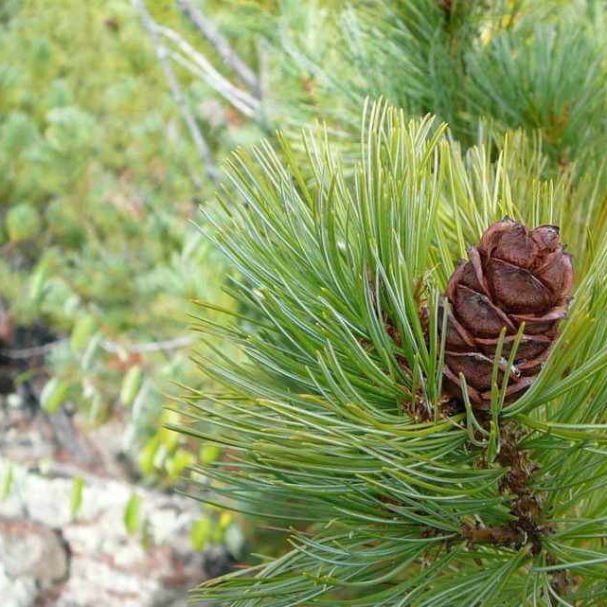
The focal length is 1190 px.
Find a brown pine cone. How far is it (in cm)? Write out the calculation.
Position in the image: (505, 302)
Edge pixels: (471, 400), (537, 227)
Span in the image = sqrt((537 - 471)^2 + (400 - 227)^2) = 185 px
Real span ≈ 4.5 cm
Depth = focal length * real span / span in the image = 1190 * 4.5 / 185 = 28.9 cm
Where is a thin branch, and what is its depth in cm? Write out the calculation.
Position in the image: (210, 74)
Edge pixels: (156, 26), (257, 116)
Span in the image = sqrt((257 - 156)^2 + (116 - 26)^2) = 135 px
Real span ≈ 10.2 cm
Depth = focal length * real span / span in the image = 1190 * 10.2 / 135 = 89.9 cm
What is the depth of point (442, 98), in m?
0.50
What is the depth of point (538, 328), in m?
0.29
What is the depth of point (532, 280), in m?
0.29
